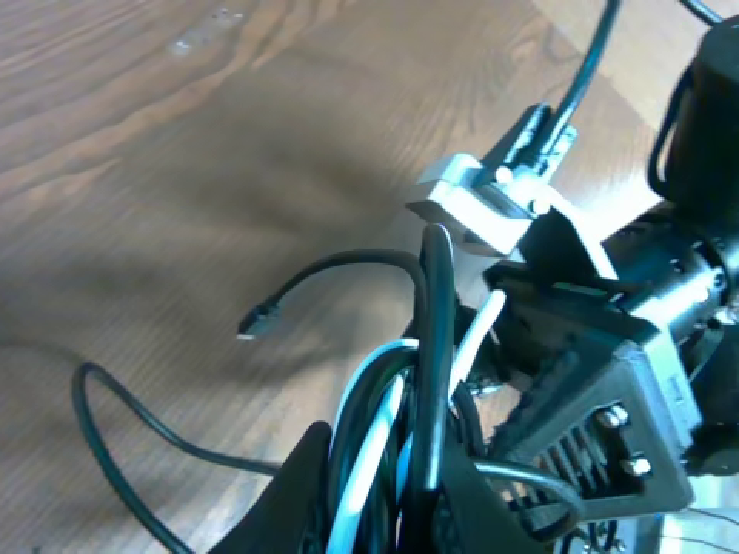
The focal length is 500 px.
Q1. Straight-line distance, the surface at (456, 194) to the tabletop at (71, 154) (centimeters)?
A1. 24.9 cm.

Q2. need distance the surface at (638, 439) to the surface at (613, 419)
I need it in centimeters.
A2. 1.1 cm.

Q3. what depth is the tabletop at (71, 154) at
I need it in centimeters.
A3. 30.5 cm.

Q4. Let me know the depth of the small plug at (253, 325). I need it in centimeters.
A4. 31.7 cm.

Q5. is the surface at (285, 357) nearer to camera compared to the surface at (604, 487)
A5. No.

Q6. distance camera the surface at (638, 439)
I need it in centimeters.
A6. 14.9 cm.

